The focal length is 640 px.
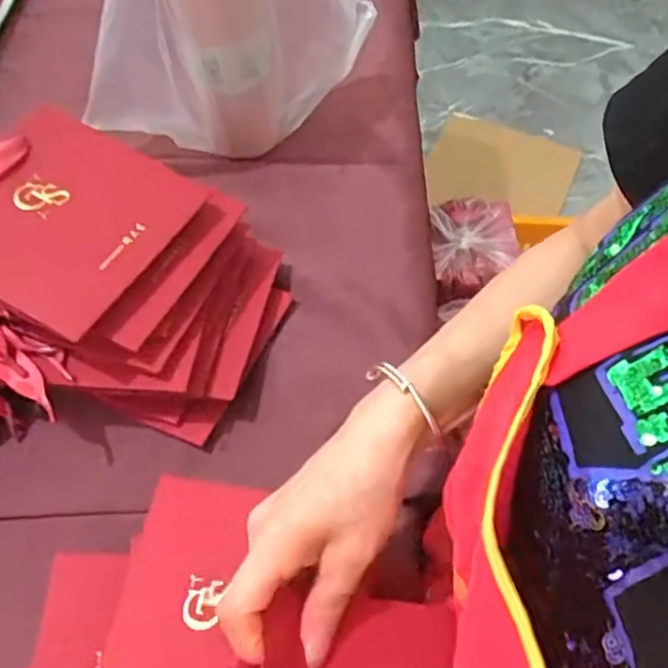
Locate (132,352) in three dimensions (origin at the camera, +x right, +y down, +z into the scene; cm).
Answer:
(-12.7, 1.1, 41.9)

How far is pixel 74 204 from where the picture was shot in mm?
437

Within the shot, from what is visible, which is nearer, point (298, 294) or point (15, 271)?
point (15, 271)

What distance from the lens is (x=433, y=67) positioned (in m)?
2.086

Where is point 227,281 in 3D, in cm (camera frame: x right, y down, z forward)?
(-7.7, -3.9, 47.8)

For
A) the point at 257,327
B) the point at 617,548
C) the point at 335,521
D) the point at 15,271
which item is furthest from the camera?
the point at 257,327

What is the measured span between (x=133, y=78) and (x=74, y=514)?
0.343m

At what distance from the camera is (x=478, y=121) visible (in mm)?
1962

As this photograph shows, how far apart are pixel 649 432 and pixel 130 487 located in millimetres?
375

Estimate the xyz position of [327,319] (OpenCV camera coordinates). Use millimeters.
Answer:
(-4, -12, 530)

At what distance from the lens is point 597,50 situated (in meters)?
2.158

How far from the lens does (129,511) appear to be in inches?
17.80

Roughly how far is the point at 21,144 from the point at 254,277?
18.1 cm

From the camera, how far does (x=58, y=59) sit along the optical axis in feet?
2.531

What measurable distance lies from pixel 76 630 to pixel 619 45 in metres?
2.439

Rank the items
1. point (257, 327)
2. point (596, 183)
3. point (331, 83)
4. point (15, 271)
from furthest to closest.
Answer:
1. point (596, 183)
2. point (331, 83)
3. point (257, 327)
4. point (15, 271)

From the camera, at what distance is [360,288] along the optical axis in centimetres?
55.0

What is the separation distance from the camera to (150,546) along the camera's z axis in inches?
15.59

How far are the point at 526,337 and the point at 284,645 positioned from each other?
0.180 metres

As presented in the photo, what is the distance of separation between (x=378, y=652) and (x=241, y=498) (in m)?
0.132

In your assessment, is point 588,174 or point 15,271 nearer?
point 15,271

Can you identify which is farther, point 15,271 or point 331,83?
point 331,83

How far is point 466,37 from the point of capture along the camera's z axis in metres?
2.178
